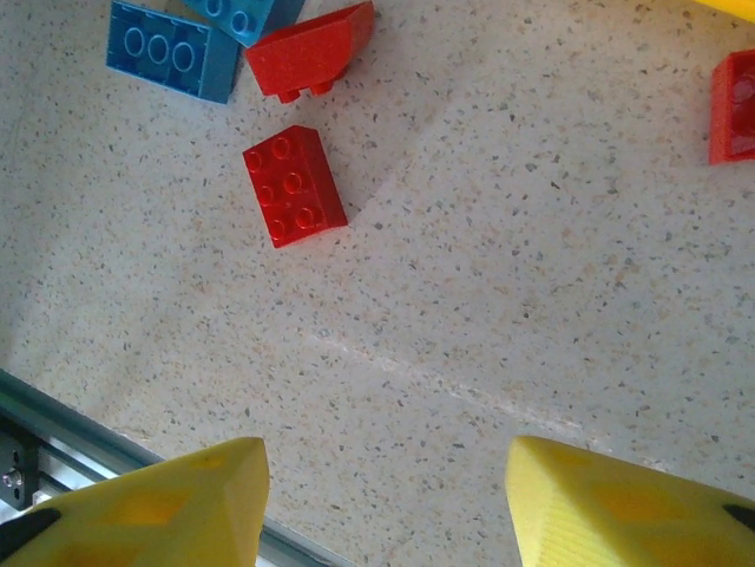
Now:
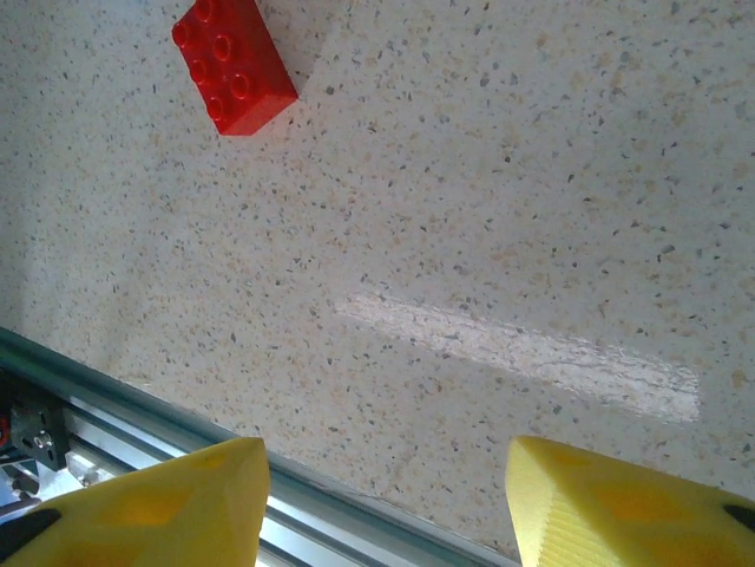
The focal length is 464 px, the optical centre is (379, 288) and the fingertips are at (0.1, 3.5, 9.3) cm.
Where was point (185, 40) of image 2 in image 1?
[257, 167]
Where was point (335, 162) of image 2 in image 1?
[374, 285]
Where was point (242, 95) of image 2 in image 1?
[305, 225]
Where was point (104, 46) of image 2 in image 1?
[159, 134]
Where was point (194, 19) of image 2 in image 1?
[268, 152]
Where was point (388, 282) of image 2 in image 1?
[408, 392]
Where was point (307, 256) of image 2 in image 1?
[334, 356]
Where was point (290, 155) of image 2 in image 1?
[332, 269]
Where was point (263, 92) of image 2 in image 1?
[323, 225]
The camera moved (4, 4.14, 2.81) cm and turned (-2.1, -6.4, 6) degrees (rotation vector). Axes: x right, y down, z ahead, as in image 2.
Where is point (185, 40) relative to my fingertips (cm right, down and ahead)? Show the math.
Same point in image 1: (257, 167)
Lens distortion: small
Corrected for the turn = (257, 167) rotated by (2.1, 6.4, -6) degrees = (297, 162)
Disparity in y = 162 − 40 = 122 px
Pixels from centre = 162 − 288 = -126 px
Depth = (focal length × move down − pixels from centre × move ahead) / disparity = (464 × 4.14 − (-126) × 2.81) / 122 = (1920.96 − (-354.06)) / 122 = 2275.02 / 122 = 18.6 cm
Right of the camera ≈ -7.9 cm
Down from the camera ≈ -10.1 cm
From the fingertips = (right, down, depth) − fingertips = (-7.9, -10.1, 18.6) − (0.1, 3.5, 9.3) = (-8.0, -13.6, 9.3) cm
Between the fingers? no
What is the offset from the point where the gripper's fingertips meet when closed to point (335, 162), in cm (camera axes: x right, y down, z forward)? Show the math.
Same point in image 1: (374, 285)
Lens distortion: small
Corrected for the turn = (374, 285) rotated by (2.1, 6.4, -6) degrees = (425, 266)
Disparity in y = 266 − 162 = 104 px
Pixels from centre = 266 − 288 = -22 px
Depth = (focal length × move down − pixels from centre × move ahead) / disparity = (464 × 4.14 − (-22) × 2.81) / 104 = (1920.96 − (-61.82)) / 104 = 1982.78 / 104 = 19.1 cm
Right of the camera = (x − centre x) × depth / focal length = (335 − 379) × 19.1 / 464 = -1.8 cm
Down from the camera = (y − centre y) × depth / focal length = (162 − 288) × 19.1 / 464 = -5.2 cm
From the fingertips = (right, down, depth) − fingertips = (-1.8, -5.2, 19.1) − (0.1, 3.5, 9.3) = (-1.9, -8.7, 9.8) cm
Between the fingers? no
